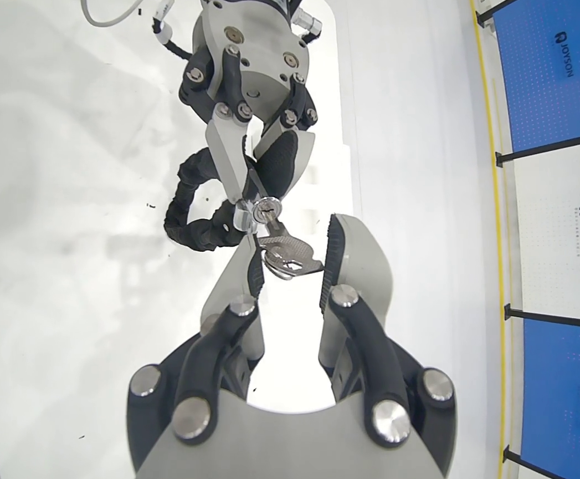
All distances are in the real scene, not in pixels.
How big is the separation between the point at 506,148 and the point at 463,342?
190.1 centimetres

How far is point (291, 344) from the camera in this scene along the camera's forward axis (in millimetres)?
522

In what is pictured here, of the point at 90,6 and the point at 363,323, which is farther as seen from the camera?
the point at 90,6

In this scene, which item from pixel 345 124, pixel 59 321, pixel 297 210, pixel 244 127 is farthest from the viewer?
pixel 345 124

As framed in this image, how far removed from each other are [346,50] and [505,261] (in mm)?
2404

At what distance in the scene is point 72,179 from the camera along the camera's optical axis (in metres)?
0.354

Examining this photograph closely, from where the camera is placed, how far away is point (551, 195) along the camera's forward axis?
6.884ft

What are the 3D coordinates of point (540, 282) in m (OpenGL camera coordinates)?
(2.283, -0.395, -2.191)

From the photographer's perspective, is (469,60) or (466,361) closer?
(466,361)

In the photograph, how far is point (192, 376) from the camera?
6.8 centimetres

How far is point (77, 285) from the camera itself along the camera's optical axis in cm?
35.7

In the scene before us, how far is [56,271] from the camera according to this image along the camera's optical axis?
0.346m

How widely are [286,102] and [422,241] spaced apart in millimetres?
1773

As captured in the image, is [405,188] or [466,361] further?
[466,361]

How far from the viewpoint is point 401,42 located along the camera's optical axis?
64.59 inches

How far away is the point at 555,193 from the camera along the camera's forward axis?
2.074 meters

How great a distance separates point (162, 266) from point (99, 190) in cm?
13.5

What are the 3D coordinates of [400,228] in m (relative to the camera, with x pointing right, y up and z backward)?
(0.678, 0.068, -1.597)

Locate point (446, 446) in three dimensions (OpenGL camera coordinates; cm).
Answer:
(3.6, -4.8, -5.7)

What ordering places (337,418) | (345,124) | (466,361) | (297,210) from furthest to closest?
(466,361)
(345,124)
(297,210)
(337,418)

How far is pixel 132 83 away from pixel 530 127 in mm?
3133

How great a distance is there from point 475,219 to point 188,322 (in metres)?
2.427

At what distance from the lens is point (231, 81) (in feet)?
0.492
